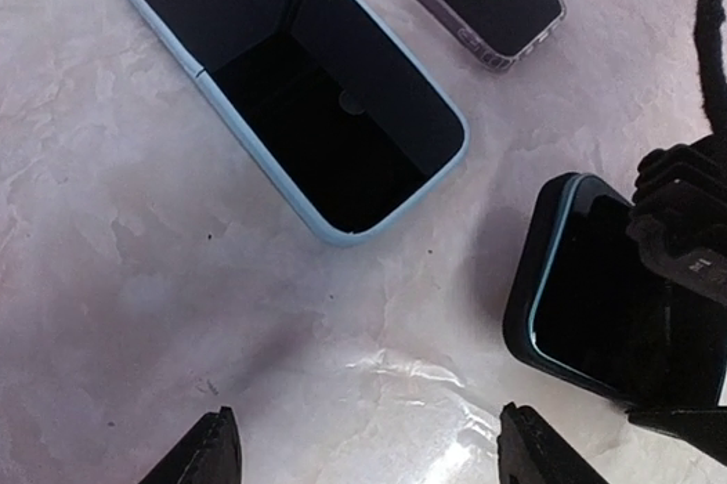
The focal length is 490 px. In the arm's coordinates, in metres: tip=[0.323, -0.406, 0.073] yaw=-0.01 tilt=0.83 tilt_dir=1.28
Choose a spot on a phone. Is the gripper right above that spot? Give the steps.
Phone: at (279, 46)
Where the gripper would land: (311, 406)
Error right in the image ≈ -0.016 m
Error up in the image ≈ 0.127 m
Image right, in the arm's axes = (cos(yaw), sin(yaw)) = (cos(-0.01), sin(-0.01)) = (1.000, -0.010)
Image up, in the arm's axes = (-sin(yaw), cos(yaw)) = (0.010, 1.000)
Move = error right * image right + error up * image up = -0.016 * (1.000, -0.010) + 0.127 * (0.010, 1.000) = (-0.015, 0.127) m
Goal = tip + move = (0.323, -0.406) + (-0.015, 0.127) = (0.308, -0.279) m
Distance to move = sqrt((-0.015)^2 + 0.127^2) = 0.128 m
Lined up (within 0.02 m)? 0.128 >= 0.02, so no
